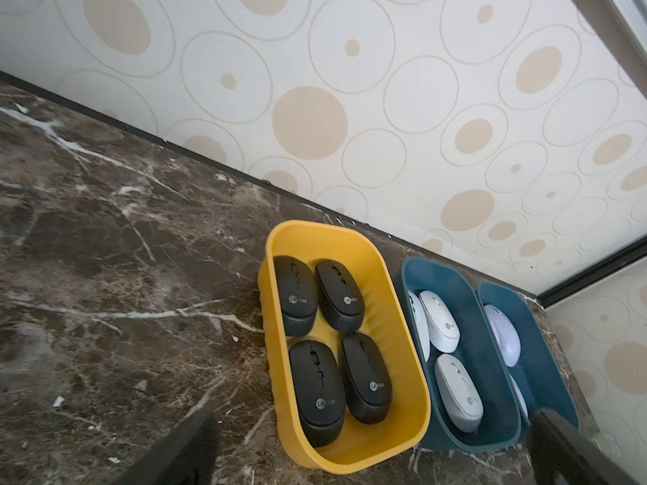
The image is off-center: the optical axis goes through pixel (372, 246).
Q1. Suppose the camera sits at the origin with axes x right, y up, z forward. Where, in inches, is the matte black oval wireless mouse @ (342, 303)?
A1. -1.4, -2.4, 15.2

